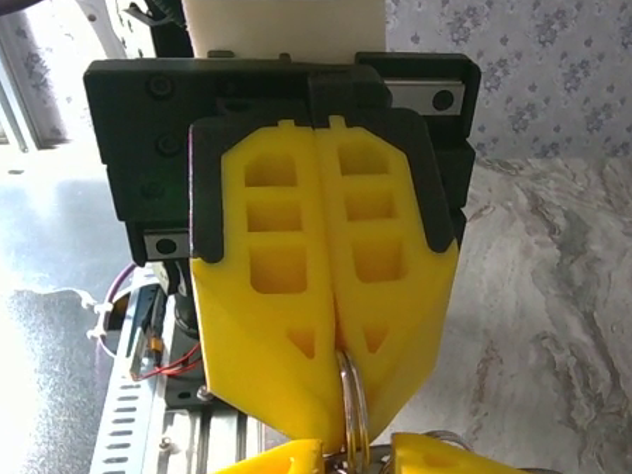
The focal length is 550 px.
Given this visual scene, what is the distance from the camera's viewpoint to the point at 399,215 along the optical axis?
0.108 m

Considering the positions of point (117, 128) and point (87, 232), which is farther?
point (87, 232)

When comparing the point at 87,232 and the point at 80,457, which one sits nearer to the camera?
the point at 80,457

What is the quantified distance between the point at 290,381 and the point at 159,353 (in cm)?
43.6

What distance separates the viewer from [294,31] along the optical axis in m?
0.150

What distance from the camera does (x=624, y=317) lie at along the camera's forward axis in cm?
53.8

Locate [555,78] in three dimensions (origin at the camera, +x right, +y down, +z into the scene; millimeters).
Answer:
(326, -217, 733)

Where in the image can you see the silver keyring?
(354,408)

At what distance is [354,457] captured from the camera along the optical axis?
0.089 m

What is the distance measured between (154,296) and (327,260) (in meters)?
0.484

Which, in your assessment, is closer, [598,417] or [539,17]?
[598,417]

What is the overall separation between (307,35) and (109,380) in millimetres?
417

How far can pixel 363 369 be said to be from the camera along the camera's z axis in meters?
0.092

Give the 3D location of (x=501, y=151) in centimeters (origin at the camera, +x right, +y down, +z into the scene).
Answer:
(27.8, -12.8, 80.8)

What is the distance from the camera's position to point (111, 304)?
1.759ft

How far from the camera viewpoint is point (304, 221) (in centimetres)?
10.6

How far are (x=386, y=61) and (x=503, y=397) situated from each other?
40.1 centimetres

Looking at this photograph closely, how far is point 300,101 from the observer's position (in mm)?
131
